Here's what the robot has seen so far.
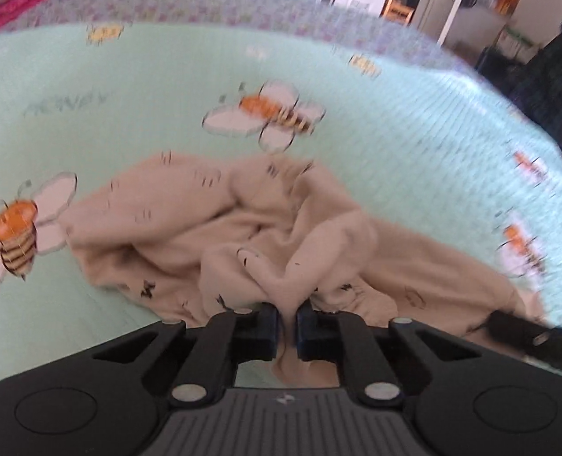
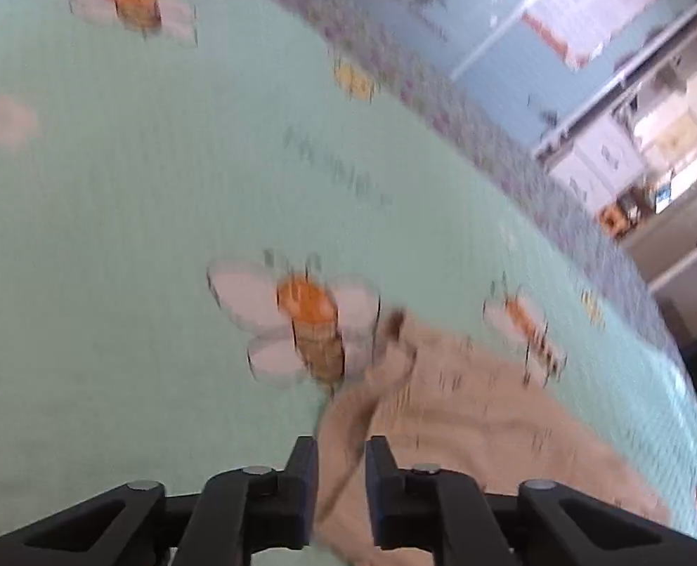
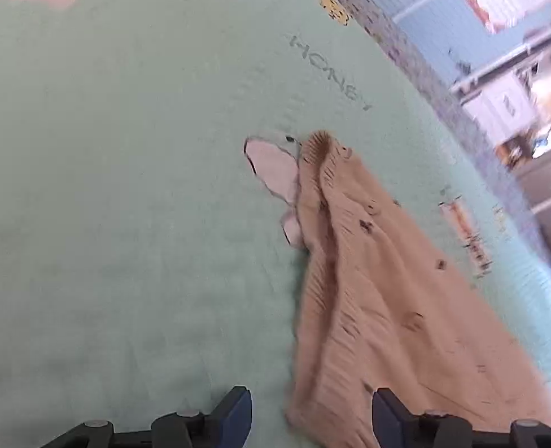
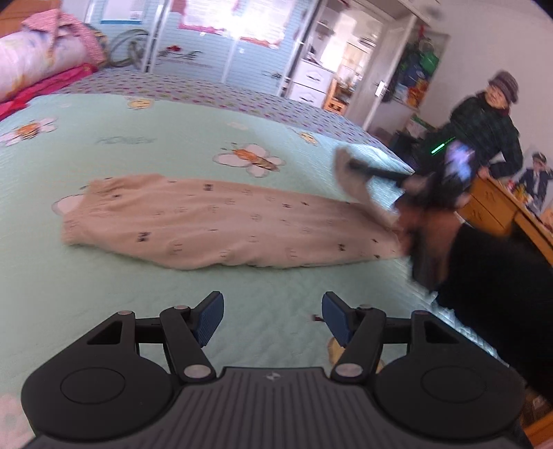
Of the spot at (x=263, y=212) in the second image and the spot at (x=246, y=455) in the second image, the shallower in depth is the spot at (x=246, y=455) in the second image.
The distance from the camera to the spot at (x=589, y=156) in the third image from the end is 2234 mm.
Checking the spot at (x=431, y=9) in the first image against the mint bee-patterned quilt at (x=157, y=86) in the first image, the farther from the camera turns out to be the spot at (x=431, y=9) in the first image.
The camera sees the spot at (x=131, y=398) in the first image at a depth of 56 mm.
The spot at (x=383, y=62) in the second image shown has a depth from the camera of 933 mm.
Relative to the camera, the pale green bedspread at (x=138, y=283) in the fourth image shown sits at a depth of 229 mm.
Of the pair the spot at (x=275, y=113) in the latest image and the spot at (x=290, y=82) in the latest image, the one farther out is the spot at (x=290, y=82) in the latest image.
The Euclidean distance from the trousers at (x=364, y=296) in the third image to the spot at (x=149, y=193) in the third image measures 113 mm.
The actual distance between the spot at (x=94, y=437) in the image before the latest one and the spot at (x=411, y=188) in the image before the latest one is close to 387 mm.
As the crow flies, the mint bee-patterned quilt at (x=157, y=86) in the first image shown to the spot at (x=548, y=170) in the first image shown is 804 mm.
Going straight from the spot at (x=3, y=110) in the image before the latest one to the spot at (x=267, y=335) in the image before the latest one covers 140 mm.
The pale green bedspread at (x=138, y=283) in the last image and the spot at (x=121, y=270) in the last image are 25 mm apart.
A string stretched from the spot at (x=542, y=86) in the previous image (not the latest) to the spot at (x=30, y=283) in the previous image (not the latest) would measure 3060 mm.
